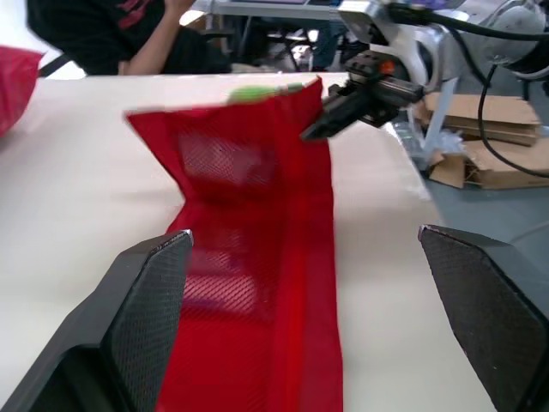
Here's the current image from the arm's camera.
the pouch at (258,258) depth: 12.5 in
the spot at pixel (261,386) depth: 9.3 in
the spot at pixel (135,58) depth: 34.9 in
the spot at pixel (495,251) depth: 2.9 in
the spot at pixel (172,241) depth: 3.5 in
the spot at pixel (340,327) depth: 11.0 in
